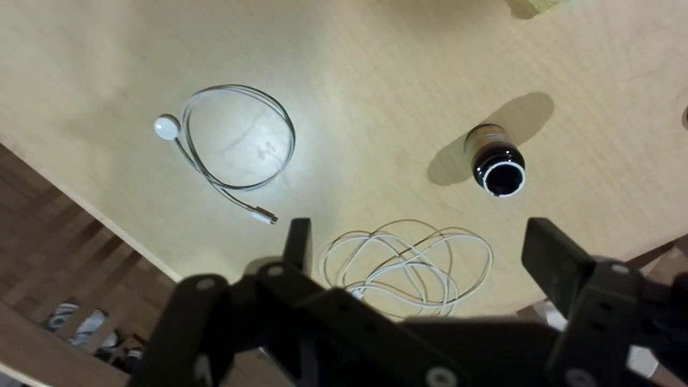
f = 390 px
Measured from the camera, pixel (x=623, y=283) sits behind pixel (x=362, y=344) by 28mm.
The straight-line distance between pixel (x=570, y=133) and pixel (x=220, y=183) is 406mm.
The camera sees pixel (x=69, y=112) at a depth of 476mm.
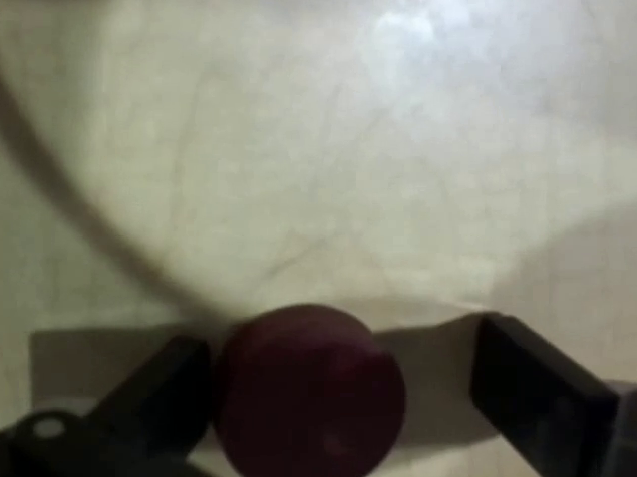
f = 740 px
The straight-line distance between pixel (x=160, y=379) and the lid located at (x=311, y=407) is 32mm.
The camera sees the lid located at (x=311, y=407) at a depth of 144mm.
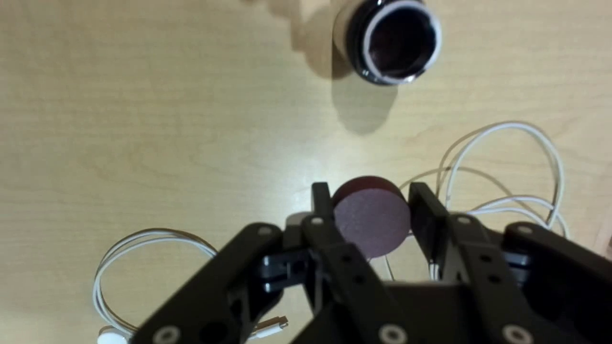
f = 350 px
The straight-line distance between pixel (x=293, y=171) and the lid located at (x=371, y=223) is 130mm.
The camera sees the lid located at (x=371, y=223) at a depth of 164mm.
